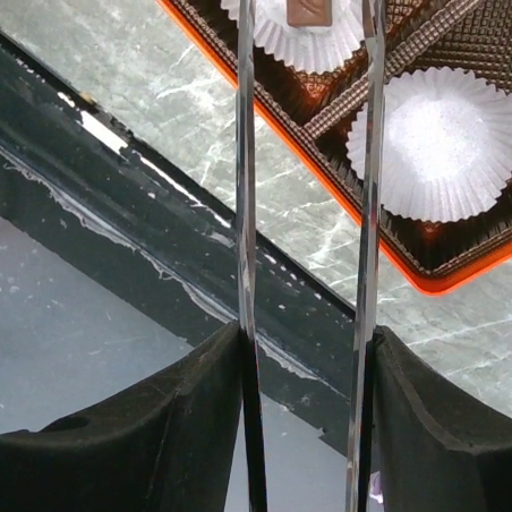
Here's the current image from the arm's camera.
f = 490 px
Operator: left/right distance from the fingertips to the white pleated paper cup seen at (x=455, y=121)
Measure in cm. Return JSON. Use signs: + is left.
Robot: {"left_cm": -7.2}
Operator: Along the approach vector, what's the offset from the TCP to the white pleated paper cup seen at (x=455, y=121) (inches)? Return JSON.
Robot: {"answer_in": 5.5}
